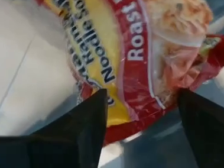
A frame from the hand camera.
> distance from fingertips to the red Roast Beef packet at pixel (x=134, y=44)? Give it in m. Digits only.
0.03
